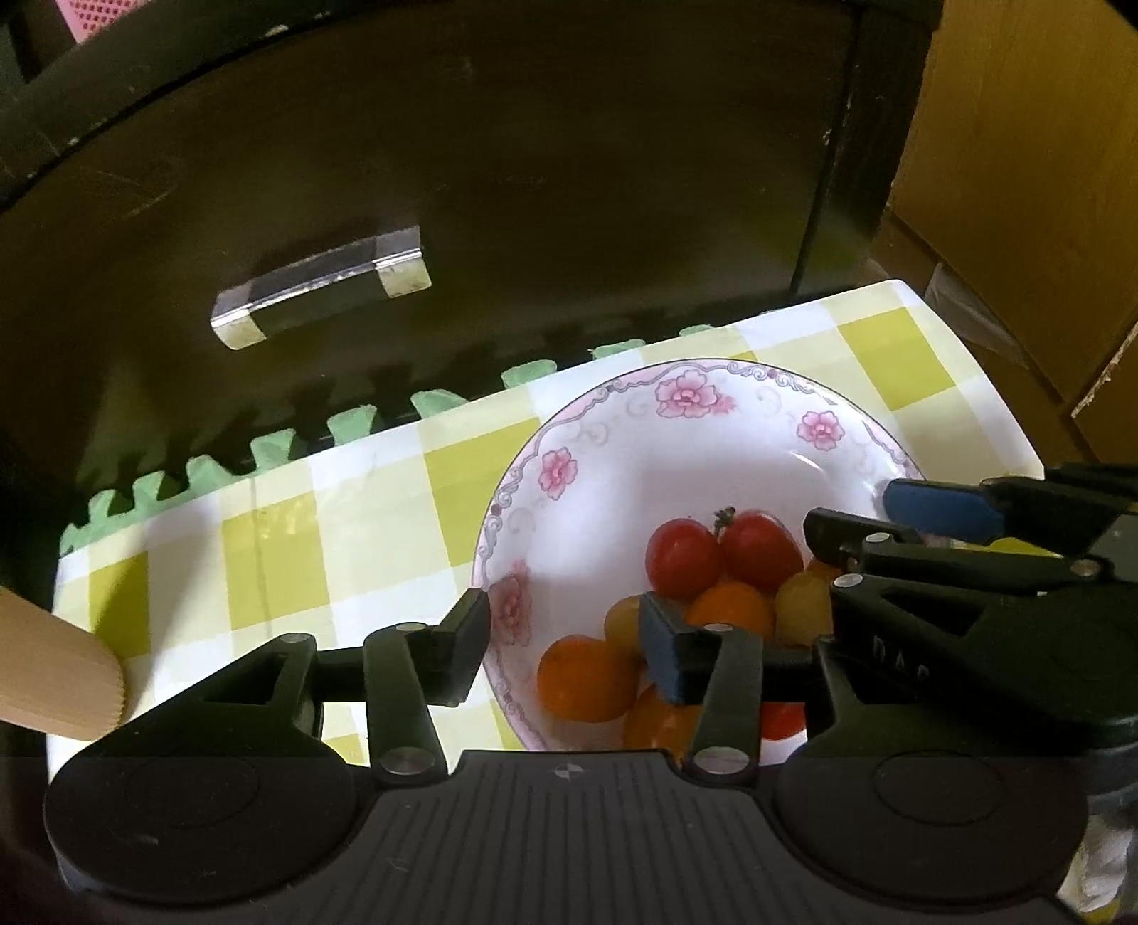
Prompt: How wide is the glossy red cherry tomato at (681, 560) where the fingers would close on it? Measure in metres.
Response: 0.027 m

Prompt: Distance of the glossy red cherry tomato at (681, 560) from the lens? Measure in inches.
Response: 7.1 in

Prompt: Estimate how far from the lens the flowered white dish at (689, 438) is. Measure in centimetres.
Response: 21.8 cm

